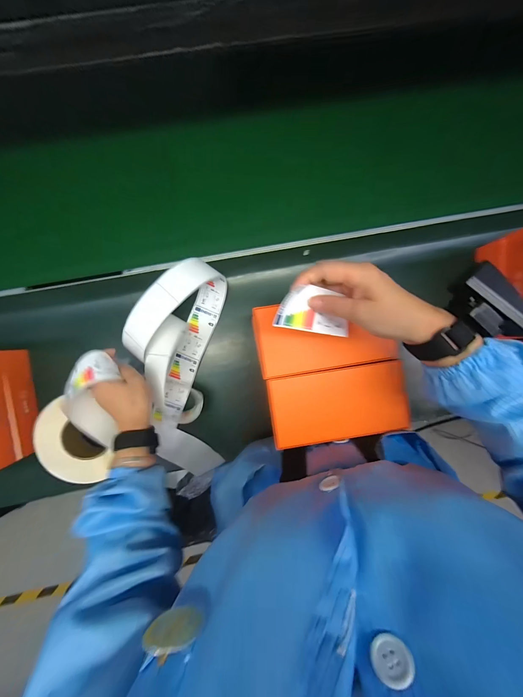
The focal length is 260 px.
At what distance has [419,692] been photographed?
126 millimetres

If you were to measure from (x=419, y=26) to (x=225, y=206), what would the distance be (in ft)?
2.275

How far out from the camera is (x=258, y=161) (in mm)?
939

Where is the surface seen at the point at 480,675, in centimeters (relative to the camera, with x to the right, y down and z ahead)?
(10.3, 15.4, 12.2)

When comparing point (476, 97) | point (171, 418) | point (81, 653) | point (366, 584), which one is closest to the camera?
point (366, 584)

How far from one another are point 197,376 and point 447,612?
44.4 centimetres

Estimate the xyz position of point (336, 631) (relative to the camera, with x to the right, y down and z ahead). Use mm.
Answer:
(36, 137, 126)

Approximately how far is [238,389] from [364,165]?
2.821 ft

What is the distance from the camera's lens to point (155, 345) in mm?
432

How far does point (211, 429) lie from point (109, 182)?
0.801 m

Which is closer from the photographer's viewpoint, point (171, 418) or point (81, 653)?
point (81, 653)

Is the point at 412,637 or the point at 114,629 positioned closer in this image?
the point at 412,637

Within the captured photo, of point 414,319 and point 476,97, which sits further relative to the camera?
point 476,97

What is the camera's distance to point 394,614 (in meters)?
0.150

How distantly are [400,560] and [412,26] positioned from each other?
1154 mm

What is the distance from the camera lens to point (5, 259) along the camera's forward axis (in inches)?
25.66

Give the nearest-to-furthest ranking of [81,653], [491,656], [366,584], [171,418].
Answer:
[491,656]
[366,584]
[81,653]
[171,418]

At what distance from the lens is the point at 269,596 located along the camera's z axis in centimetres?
16.0

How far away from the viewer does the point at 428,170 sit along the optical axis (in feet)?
2.475

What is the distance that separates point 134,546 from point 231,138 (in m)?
1.138

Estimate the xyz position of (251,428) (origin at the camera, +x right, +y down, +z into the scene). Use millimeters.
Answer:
(-21, 169, 549)

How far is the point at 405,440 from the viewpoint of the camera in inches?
13.55

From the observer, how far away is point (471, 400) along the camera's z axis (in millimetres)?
233
